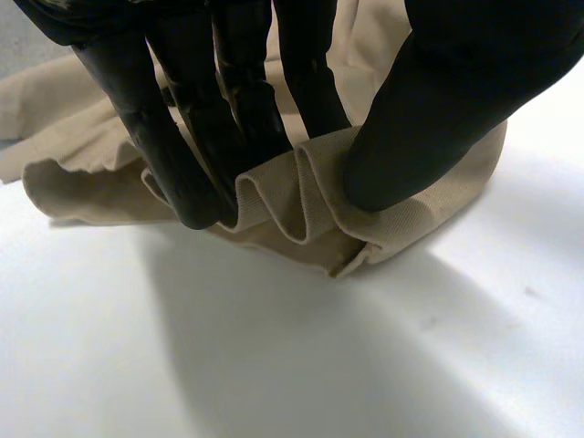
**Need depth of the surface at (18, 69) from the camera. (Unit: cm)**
Close to 61.1 cm.

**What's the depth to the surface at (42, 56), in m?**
Roughly 0.618 m from the viewpoint.

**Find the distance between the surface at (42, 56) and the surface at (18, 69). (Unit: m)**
About 0.045 m apart.

